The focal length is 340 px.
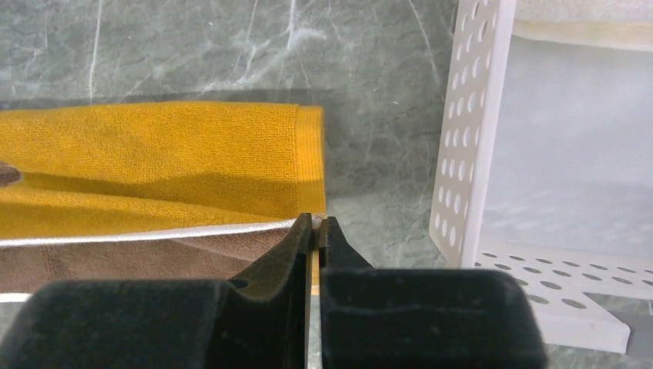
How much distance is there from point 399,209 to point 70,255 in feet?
0.702

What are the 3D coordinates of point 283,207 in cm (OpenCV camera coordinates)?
(-2.9, 1.5, 19.8)

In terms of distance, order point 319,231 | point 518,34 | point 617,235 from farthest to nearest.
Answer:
point 617,235 > point 518,34 > point 319,231

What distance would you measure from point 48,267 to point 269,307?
24.9 cm

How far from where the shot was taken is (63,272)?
8.53 inches

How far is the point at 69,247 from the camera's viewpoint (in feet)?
0.701

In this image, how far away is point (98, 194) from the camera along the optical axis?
7.93 inches

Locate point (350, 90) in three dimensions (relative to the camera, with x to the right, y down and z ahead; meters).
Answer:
(0.011, -0.055, 0.199)

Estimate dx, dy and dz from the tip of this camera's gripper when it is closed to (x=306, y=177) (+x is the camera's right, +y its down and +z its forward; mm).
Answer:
(-9, -22, 43)

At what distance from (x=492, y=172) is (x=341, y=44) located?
117 millimetres

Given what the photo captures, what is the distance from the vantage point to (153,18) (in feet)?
0.655

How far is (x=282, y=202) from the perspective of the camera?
19.7 cm

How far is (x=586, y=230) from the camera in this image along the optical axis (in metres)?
0.198

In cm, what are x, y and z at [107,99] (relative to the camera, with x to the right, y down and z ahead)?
(-14.1, -5.2, 20.7)

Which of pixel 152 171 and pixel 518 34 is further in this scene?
pixel 152 171

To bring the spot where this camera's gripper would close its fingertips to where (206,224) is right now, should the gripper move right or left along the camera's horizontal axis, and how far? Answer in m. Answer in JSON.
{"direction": "left", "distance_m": 0.068}

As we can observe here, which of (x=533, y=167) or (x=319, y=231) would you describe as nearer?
(x=319, y=231)

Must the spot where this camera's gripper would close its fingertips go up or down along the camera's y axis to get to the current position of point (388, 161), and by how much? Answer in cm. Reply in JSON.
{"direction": "up", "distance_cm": 3.2}

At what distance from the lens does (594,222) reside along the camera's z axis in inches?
7.77

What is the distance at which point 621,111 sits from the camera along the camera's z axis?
0.188 metres

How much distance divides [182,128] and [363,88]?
10.8 cm

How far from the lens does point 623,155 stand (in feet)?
0.628

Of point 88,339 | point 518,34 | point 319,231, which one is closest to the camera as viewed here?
point 88,339

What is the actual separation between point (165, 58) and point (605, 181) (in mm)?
272

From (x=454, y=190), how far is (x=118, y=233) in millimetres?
193

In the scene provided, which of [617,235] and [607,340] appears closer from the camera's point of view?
[607,340]

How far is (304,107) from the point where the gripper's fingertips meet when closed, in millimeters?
74
